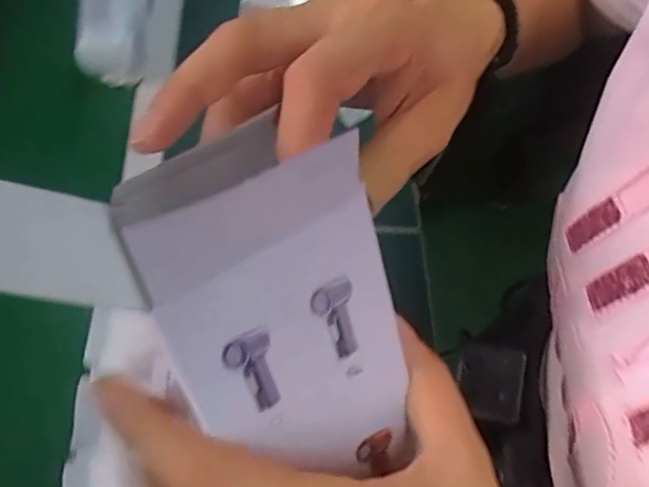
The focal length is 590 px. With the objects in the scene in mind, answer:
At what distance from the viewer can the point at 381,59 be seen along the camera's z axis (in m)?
0.20

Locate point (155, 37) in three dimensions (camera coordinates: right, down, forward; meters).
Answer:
(-0.225, -0.273, 0.762)

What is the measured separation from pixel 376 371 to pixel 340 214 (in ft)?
0.21

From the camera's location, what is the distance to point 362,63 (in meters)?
0.19

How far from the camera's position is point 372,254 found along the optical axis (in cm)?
17.4

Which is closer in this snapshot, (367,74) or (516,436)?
(367,74)

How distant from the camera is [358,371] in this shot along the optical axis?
0.20 m

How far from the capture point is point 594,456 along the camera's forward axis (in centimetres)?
21.6

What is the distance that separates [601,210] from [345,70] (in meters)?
0.11

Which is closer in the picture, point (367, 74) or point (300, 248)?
point (300, 248)

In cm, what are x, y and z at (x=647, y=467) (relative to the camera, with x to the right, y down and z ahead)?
(9.7, 6.7, 18.5)

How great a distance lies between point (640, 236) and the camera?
0.21 metres

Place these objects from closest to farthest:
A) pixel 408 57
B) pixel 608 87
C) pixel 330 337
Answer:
1. pixel 330 337
2. pixel 408 57
3. pixel 608 87

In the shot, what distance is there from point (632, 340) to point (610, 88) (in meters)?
0.10

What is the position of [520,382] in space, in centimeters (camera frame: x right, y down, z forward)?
(13.3, 9.4, 41.3)

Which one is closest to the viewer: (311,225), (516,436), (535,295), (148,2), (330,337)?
(311,225)

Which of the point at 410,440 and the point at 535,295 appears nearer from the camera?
the point at 410,440

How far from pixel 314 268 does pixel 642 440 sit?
0.380 feet

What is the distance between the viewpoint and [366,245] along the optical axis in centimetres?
17.1

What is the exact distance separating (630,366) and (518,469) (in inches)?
7.88

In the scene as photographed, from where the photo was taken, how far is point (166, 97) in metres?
0.18

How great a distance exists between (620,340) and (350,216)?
114 millimetres

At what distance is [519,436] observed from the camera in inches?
15.33
